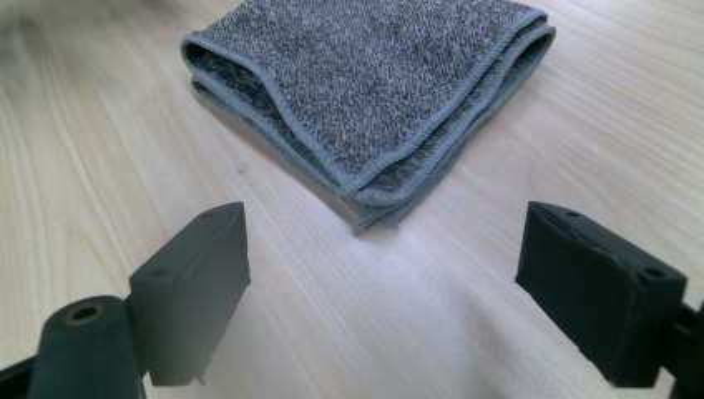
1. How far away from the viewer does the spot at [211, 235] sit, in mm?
Roughly 78 mm
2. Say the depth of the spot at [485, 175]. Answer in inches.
Roughly 6.2 in
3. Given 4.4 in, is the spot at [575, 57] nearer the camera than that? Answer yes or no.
No
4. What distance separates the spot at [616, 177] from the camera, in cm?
Roughly 15.0 cm
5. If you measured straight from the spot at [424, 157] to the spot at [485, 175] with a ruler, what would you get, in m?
Roughly 0.030 m
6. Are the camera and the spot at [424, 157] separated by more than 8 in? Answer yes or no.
No
